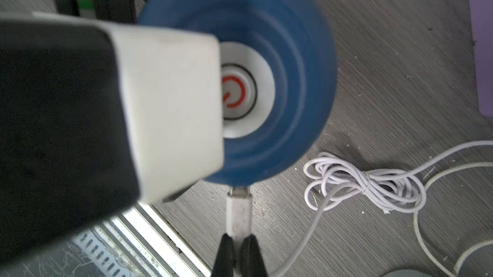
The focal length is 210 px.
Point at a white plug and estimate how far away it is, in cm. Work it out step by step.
Pixel: (238, 212)
Opposite edges: (225, 218), (251, 219)
Size in pixels = sqrt((251 - 225)^2 + (219 - 218)^2) = 26 px
True size ≈ 1.1 cm
Distance from the camera = focal length * true size / size in pixels = 210 * 1.1 / 26 = 8.9 cm
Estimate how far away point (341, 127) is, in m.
0.221
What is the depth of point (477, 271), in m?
0.218
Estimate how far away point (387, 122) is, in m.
0.213
